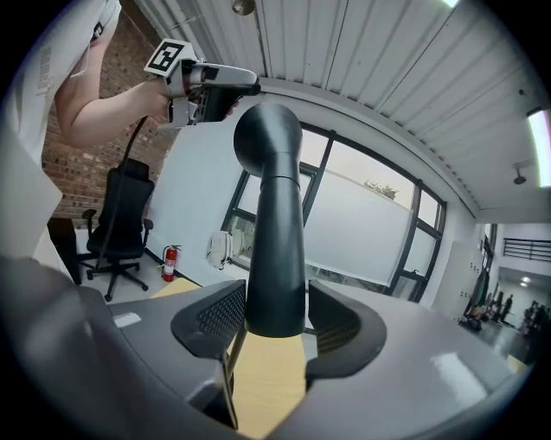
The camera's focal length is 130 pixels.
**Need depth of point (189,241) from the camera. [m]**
Looks like 1.48 metres.

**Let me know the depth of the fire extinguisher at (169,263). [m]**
Estimated at 1.23 metres.

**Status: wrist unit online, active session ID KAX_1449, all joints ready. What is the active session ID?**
The active session ID is KAX_1449.

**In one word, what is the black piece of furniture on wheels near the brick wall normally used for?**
Sitting

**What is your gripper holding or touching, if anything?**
A dark, rounded-headed object with a thick cylindrical handle is between the gripper's jaws.

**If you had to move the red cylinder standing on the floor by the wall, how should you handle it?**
Keep it upright, avoid the trigger.

